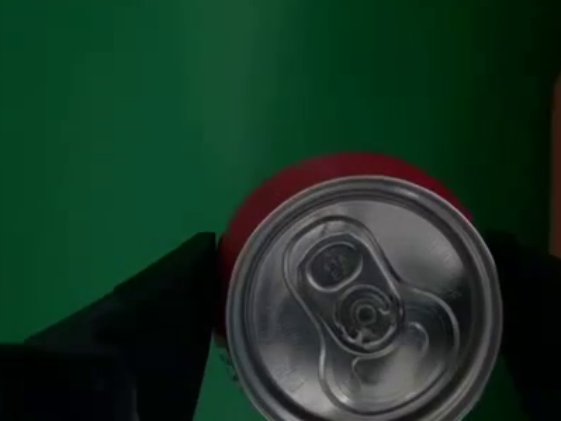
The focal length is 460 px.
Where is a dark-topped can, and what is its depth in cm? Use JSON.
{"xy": [364, 302], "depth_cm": 9.5}
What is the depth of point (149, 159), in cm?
22.5
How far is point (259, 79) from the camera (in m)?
0.23
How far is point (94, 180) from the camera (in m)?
0.22
